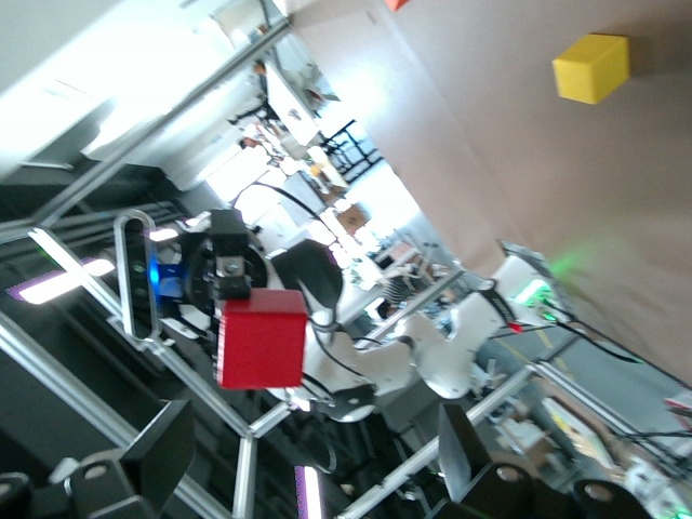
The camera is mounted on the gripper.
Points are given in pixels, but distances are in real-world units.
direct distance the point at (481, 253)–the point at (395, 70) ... 674 mm
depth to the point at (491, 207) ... 1041 mm
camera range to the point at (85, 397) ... 1097 mm
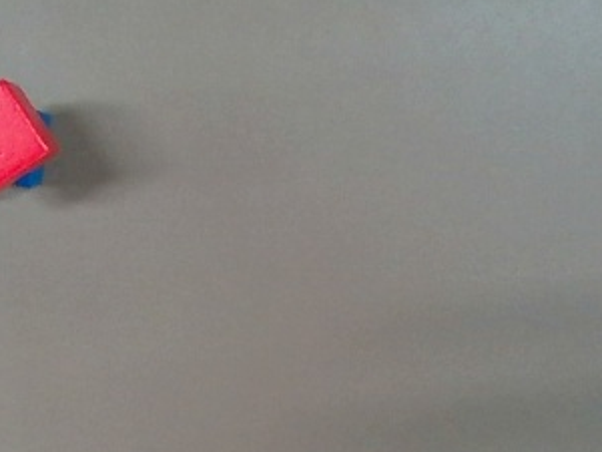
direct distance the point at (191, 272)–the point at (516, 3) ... 286 mm
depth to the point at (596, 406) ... 610 mm
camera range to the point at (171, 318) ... 555 mm
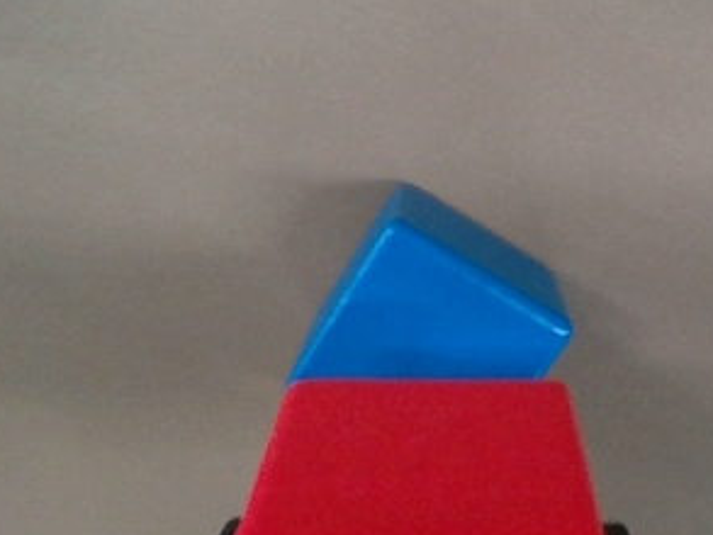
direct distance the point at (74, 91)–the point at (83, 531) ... 130 mm
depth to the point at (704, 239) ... 251 mm
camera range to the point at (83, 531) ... 295 mm
